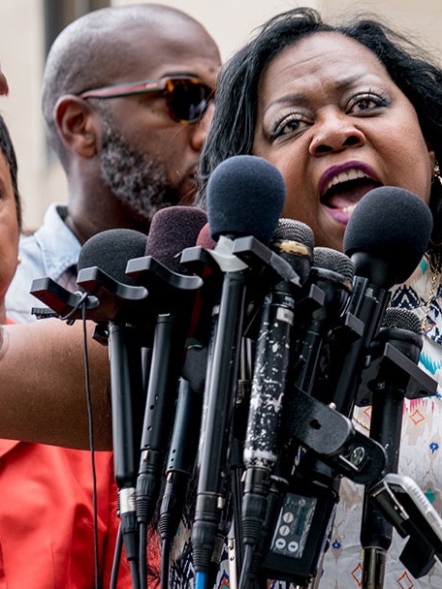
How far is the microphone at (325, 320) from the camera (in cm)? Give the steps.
Edge pixels: (336, 251), (301, 390)
Physical span across the view: about 21.8 cm
Span in pixels = sqrt((336 - 301)^2 + (390 - 251)^2) = 143 px
Focal length: about 1530 px
Depth = focal length * physical span / span in pixels = 1530 * 21.8 / 143 = 233.2 cm
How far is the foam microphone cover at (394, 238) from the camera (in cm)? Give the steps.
Edge pixels: (416, 195), (371, 284)
Physical span across the view: about 16.0 cm
Span in pixels = sqrt((416 - 371)^2 + (284 - 195)^2) = 100 px
Depth = focal length * physical span / span in pixels = 1530 * 16.0 / 100 = 244.8 cm
